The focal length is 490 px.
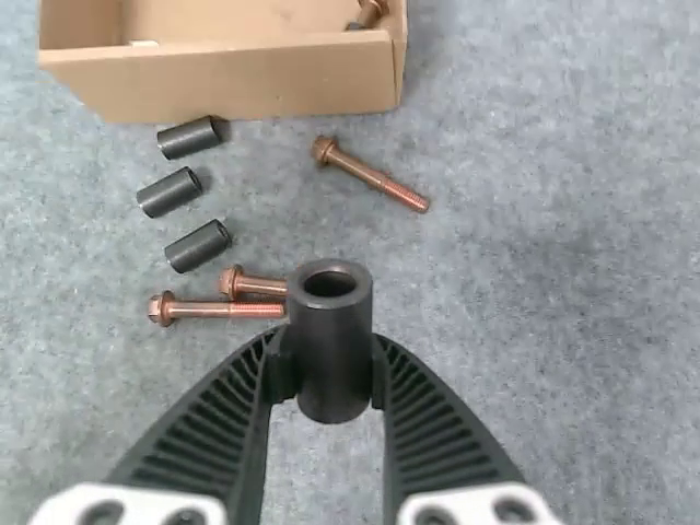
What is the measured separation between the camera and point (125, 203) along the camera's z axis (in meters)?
0.304

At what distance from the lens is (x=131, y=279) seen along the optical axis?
29.3 centimetres

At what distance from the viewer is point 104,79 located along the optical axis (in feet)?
0.881

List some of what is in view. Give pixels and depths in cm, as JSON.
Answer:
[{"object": "sleeve", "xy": [329, 328], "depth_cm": 10.9}, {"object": "lone bolt", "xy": [370, 176], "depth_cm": 28.3}]

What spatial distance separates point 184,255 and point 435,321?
0.475ft

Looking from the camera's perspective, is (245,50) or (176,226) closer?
(245,50)

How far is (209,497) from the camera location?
78 millimetres

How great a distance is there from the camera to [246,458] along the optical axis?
3.42 inches

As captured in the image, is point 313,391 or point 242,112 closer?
point 313,391

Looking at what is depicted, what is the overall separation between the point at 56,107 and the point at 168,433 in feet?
1.041

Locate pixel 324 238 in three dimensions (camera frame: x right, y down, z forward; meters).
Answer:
(-0.021, -0.014, 0.287)

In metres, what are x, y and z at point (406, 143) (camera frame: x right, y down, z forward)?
(0.027, -0.071, 0.295)

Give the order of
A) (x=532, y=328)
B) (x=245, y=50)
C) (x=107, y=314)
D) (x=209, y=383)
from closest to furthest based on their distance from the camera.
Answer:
(x=209, y=383), (x=245, y=50), (x=532, y=328), (x=107, y=314)

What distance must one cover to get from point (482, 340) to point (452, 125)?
0.128 m

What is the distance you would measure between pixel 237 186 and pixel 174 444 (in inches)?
9.09

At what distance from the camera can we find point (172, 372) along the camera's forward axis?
278 mm

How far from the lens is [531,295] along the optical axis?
269mm

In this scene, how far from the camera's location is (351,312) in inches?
4.29
